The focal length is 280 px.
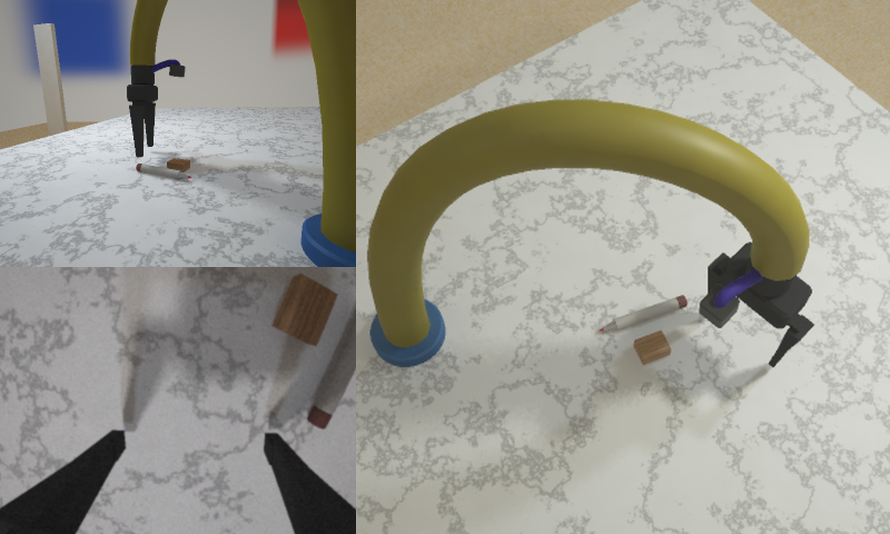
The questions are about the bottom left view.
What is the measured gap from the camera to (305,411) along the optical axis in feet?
0.618

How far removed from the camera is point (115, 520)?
230 mm

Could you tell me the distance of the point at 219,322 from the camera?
175mm

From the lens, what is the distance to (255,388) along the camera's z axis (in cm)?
18.6

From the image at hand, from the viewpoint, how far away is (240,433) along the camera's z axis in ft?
0.645

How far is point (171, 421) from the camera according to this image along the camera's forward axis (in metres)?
0.197

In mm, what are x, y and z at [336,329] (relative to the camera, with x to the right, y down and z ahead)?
(112, -48, 169)

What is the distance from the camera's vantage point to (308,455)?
0.652ft

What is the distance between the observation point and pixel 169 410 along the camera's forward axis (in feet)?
0.639

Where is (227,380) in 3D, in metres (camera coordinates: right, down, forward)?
(0.033, -0.013, 0.186)

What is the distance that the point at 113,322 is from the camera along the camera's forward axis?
180mm

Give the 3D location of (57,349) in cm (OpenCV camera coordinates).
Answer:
(-8.9, -3.4, 18.9)
